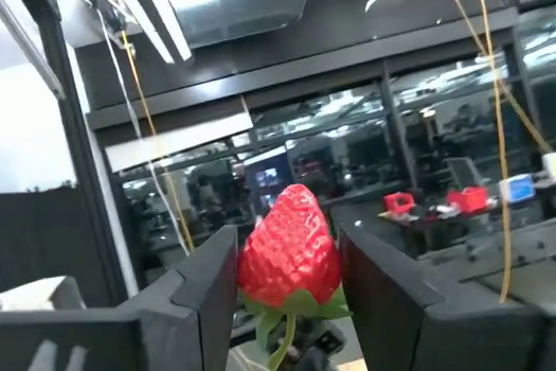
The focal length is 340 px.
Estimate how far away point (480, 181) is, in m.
2.933
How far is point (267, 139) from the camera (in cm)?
394.3
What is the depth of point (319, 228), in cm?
10.0
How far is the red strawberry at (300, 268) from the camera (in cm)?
9.7
